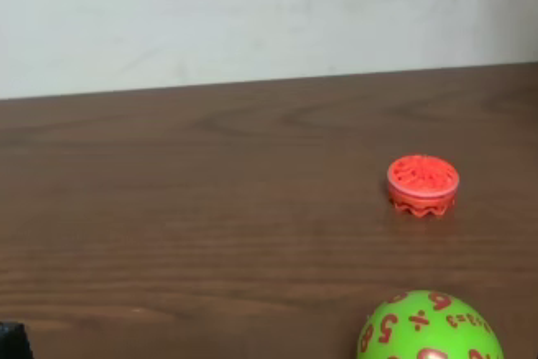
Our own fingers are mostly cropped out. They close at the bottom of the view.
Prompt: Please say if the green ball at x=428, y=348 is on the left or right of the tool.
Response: Right.

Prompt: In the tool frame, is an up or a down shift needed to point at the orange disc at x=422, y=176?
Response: Down.

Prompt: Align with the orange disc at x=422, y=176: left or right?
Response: Right.

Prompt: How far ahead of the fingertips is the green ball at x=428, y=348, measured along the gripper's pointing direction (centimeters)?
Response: 9.1 centimeters.

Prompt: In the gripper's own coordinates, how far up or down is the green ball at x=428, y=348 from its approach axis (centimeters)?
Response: 9.1 centimeters down.

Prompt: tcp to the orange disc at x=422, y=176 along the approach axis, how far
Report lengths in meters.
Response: 0.277 meters.

